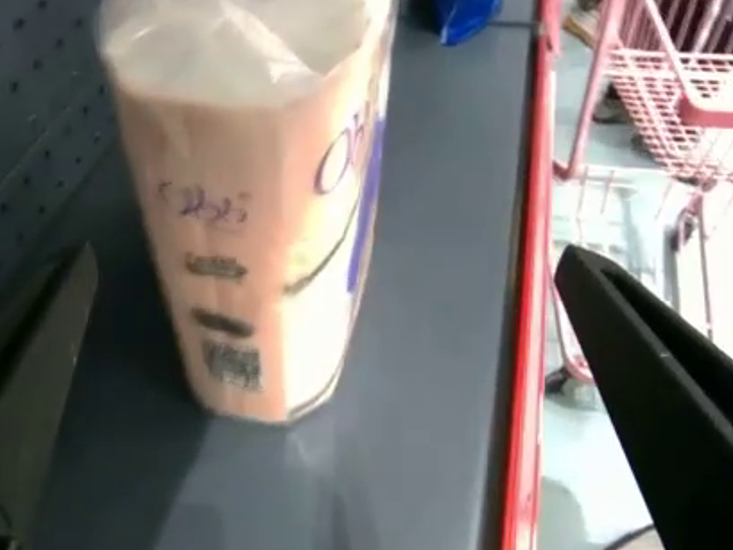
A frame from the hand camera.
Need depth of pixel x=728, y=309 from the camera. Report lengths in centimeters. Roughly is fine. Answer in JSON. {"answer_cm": 152}
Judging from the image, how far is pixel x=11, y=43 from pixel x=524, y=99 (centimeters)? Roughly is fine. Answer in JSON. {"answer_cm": 34}
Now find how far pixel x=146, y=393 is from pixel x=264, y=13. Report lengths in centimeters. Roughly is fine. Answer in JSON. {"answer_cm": 21}
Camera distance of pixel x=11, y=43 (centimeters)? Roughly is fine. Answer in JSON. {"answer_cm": 32}
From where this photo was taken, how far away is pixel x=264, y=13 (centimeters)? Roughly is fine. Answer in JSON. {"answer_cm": 15}
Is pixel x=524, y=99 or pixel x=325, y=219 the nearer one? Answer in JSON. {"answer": "pixel x=325, y=219"}
